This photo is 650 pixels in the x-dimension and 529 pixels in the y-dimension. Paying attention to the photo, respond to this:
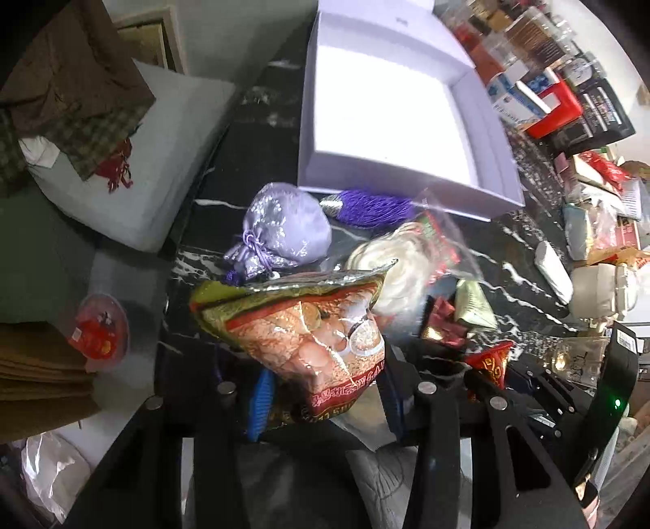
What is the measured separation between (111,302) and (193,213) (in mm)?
639

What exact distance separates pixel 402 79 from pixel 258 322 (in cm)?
33.1

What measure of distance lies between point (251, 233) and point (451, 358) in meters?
0.216

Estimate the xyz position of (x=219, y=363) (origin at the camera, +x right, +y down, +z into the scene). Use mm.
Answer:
(-79, 67, 170)

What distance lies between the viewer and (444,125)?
241mm

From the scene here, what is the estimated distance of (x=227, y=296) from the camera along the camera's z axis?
0.075m

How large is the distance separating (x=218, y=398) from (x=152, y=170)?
0.560m

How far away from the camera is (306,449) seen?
0.180 meters

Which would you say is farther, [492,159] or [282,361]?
[492,159]

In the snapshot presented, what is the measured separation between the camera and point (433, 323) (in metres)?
0.208

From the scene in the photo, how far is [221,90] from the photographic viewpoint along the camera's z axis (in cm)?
46.8

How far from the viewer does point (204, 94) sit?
45.5 cm

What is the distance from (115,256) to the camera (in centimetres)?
74.6

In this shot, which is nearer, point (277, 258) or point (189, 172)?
point (277, 258)

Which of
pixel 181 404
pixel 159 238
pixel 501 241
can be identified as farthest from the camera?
pixel 159 238

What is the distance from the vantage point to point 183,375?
0.162m

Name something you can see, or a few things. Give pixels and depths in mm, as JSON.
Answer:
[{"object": "snack bag", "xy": [321, 338], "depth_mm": 78}]

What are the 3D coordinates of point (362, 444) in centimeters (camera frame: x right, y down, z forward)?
(3.5, 15.5, 18.9)
